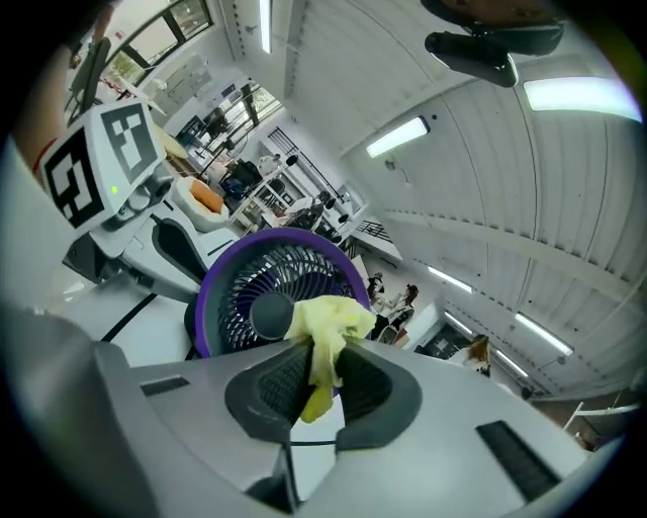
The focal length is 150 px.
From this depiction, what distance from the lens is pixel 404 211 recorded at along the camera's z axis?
3264 millimetres

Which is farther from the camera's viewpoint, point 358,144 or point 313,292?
point 358,144

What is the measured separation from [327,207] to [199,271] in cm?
306.4

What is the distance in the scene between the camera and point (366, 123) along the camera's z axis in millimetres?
1970

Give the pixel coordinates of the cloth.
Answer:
(326,325)

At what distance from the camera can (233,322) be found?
0.440 ft

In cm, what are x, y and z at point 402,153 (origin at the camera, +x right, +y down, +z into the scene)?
(120.8, -170.3, 198.6)

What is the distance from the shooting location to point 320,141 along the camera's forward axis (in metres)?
3.054

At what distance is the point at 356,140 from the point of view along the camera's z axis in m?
2.283

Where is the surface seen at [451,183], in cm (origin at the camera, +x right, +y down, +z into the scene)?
(178.3, -110.1, 168.9)

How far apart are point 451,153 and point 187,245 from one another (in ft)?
8.074

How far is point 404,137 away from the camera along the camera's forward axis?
1358mm

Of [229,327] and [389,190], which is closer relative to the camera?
[229,327]

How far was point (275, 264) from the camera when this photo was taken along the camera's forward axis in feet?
0.477

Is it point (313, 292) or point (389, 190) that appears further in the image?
point (389, 190)

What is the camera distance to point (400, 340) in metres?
4.347

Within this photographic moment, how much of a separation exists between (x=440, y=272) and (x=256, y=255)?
3.938m

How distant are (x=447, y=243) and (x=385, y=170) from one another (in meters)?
1.960
